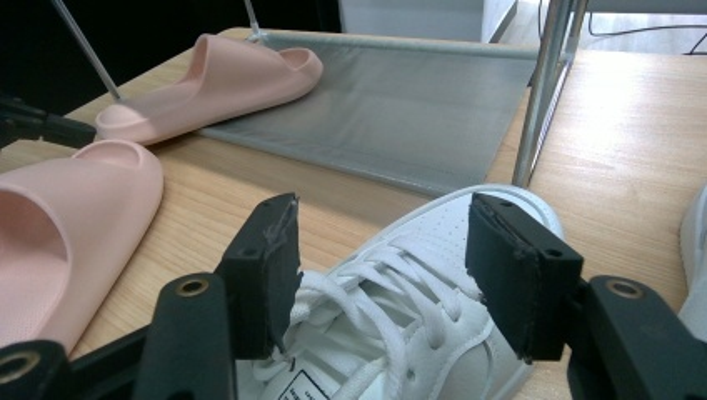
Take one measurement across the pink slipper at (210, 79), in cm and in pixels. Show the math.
Physical size ≈ 23.8 cm
Opposite edges: (99, 113), (307, 50)
Size in the image = √((307 - 99)² + (113 - 50)²) = 217 px
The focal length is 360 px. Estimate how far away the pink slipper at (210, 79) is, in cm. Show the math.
Depth = focal length × physical size / size in the image = 360 × 23.8 / 217 = 39.5 cm
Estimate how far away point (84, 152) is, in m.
0.340
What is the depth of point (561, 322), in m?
0.071
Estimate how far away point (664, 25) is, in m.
1.738
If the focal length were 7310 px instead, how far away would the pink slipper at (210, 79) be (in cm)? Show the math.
Depth = focal length × physical size / size in the image = 7310 × 23.8 / 217 = 801.7 cm
